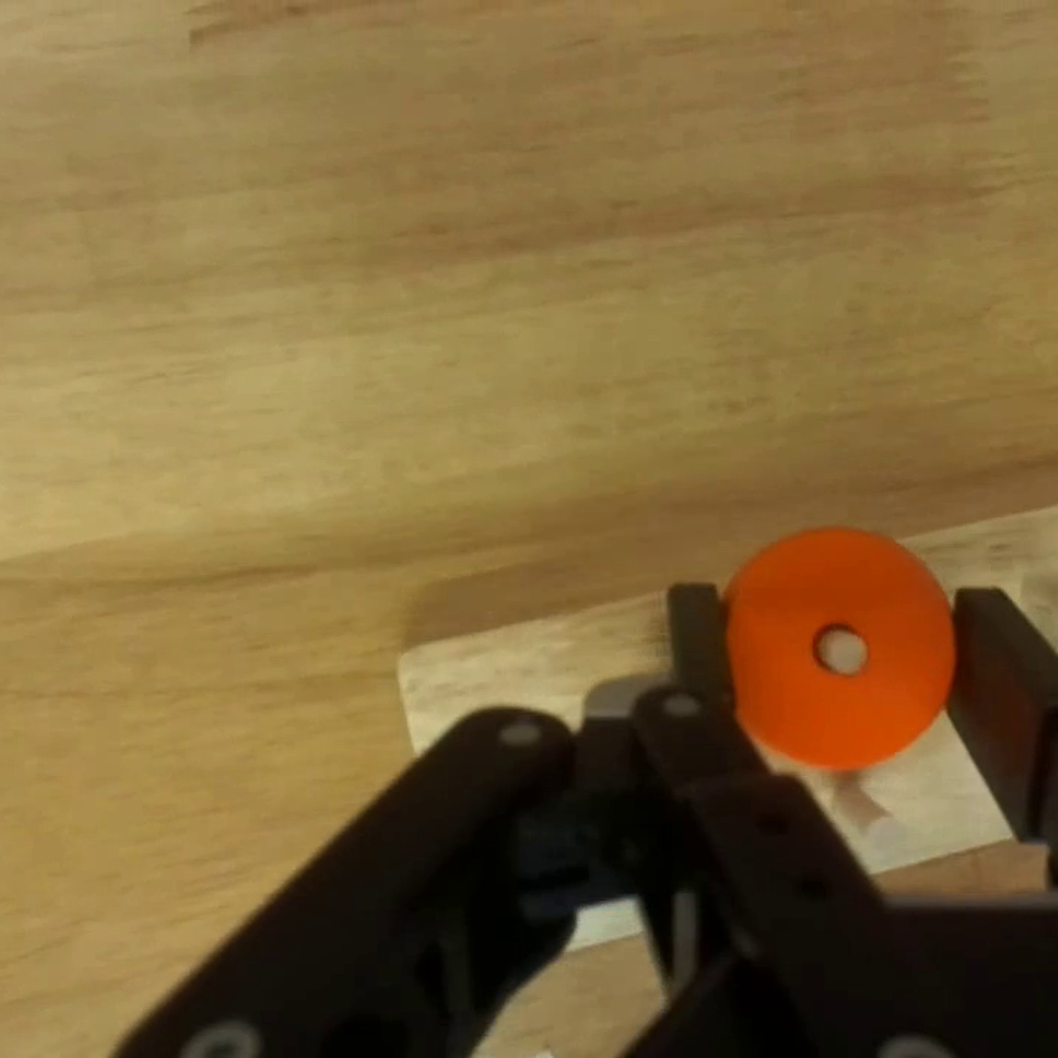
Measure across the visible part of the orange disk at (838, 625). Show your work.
Real size ≈ 3.6 cm
Opposite edges: (829, 529), (852, 768)
Size in pixels = √((852 − 829)² + (768 − 529)²) = 240 px
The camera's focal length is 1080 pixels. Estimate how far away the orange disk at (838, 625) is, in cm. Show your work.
Distance = focal length × real size ÷ size in pixels = 1080 × 3.6 ÷ 240 = 16.2 cm
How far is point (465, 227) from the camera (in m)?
0.182
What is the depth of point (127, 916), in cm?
17.7
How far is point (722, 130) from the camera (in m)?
0.187
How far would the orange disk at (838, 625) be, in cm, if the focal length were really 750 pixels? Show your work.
Distance = focal length × real size ÷ size in pixels = 750 × 3.6 ÷ 240 = 11.2 cm
